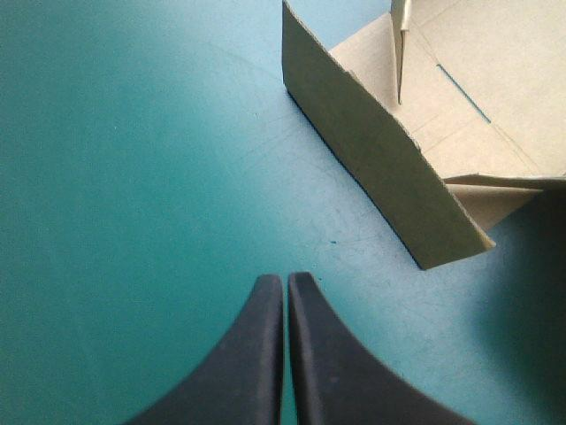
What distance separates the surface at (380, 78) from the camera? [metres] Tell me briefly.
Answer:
Somewhere near 0.339 m.
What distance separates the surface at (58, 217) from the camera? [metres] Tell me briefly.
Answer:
Somewhere near 0.353 m.
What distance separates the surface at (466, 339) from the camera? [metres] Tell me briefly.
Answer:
Somewhere near 0.295 m.
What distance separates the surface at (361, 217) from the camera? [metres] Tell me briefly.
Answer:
Somewhere near 0.321 m.
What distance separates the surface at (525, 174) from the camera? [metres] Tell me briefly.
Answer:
Somewhere near 0.308 m.
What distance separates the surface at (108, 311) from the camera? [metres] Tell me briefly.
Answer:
Somewhere near 0.331 m.
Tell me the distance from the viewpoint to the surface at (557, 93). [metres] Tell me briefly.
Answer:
Roughly 0.321 m from the viewpoint.
